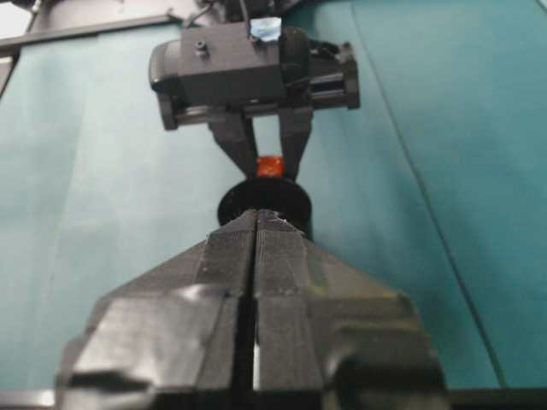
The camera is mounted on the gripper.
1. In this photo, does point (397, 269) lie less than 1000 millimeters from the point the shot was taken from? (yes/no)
yes
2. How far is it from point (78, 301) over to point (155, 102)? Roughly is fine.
~284 millimeters
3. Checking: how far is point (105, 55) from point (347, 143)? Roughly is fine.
~382 millimeters
